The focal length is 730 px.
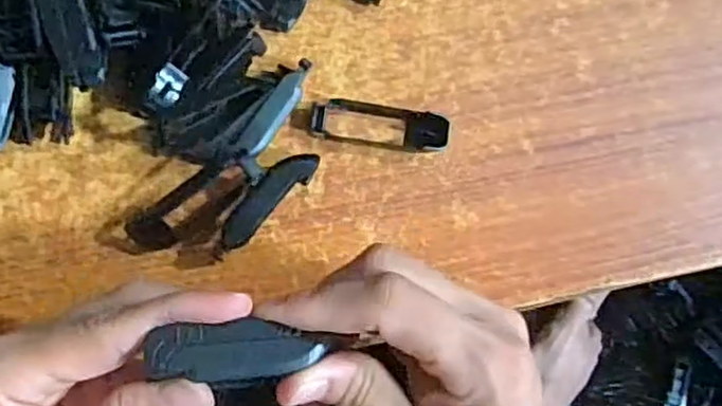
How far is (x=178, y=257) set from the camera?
294mm

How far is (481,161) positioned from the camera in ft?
1.032

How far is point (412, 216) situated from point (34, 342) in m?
0.153

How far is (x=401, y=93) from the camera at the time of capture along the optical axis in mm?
315

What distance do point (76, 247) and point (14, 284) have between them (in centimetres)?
2.7

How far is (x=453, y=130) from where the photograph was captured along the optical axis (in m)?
0.315

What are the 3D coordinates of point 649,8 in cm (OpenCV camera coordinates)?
(13.1, -8.8, 33.2)

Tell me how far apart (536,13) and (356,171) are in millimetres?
108

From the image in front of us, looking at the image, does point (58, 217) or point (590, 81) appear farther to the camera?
point (590, 81)

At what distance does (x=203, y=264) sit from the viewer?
295 mm

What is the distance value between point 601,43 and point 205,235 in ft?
0.631

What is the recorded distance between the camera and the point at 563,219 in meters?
0.314

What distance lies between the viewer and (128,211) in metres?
0.296

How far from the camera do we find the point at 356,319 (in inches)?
8.22

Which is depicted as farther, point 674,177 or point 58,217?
point 674,177

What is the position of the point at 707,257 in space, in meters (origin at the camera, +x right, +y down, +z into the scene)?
(0.151, 0.024, 0.319)

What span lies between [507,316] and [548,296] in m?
0.093

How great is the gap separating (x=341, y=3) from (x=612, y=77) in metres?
0.124

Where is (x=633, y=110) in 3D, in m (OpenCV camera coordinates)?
(0.121, -0.041, 0.325)

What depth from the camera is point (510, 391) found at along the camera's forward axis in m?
0.207

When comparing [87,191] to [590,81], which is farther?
[590,81]
